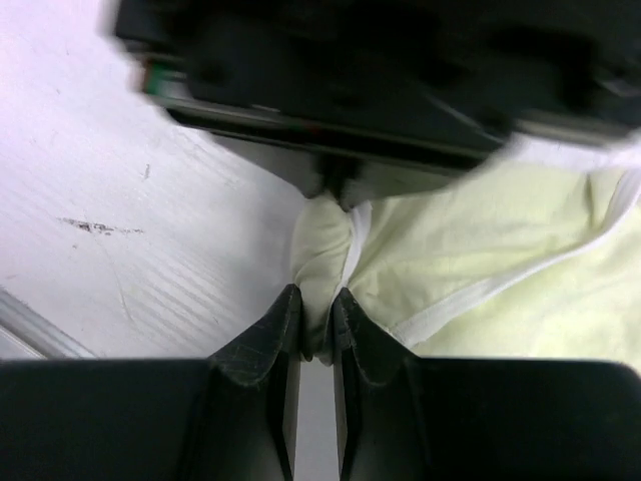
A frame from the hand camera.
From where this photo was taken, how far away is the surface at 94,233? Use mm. Roughly 148 mm from the viewpoint.
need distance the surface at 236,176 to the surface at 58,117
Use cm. ~7.0 cm
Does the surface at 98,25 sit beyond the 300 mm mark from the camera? nope
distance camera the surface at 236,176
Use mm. The depth is 154 mm.
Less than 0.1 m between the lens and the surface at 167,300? nope
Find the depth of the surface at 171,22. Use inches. Estimated at 2.2 in.
